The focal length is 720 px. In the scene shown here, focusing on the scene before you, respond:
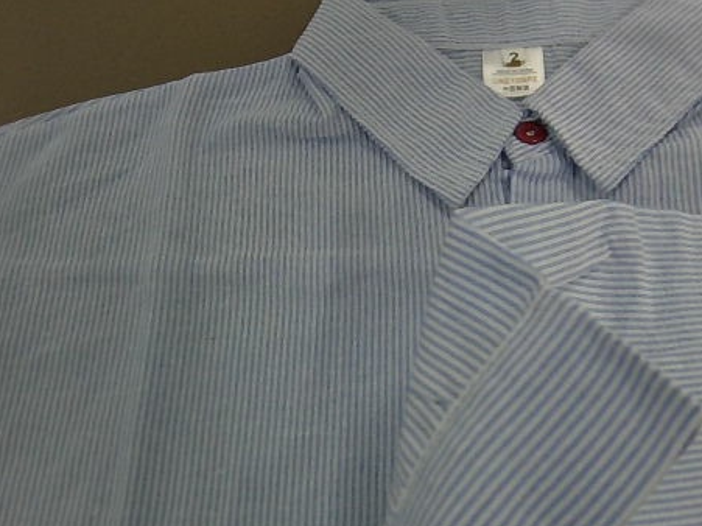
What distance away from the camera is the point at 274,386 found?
0.842ft

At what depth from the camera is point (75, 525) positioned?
242 mm

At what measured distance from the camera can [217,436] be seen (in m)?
0.251

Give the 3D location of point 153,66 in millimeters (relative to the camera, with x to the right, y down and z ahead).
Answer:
(-90, -89, 333)

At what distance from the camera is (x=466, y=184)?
281 mm

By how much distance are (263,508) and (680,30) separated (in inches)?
10.18

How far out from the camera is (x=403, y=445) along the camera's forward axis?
16.7cm

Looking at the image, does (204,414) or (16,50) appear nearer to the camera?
(204,414)

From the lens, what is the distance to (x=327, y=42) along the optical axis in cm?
31.7

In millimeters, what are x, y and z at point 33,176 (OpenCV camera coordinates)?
(-133, -36, 306)

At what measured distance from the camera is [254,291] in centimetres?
27.5

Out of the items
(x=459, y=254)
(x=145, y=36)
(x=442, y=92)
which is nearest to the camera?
(x=459, y=254)

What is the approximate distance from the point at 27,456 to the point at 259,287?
10.2cm

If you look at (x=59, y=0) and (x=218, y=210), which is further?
(x=59, y=0)

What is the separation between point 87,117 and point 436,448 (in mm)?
230

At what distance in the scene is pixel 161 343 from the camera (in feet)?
0.878

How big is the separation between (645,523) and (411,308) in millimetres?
105

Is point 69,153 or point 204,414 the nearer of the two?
point 204,414

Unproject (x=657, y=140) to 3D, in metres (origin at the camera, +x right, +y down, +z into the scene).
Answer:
(0.122, -0.049, 0.287)

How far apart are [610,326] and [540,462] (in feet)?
0.373

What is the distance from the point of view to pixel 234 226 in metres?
0.290

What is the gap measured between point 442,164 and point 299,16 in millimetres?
107

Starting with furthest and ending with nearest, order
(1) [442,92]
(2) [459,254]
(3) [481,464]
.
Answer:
(1) [442,92] > (2) [459,254] > (3) [481,464]
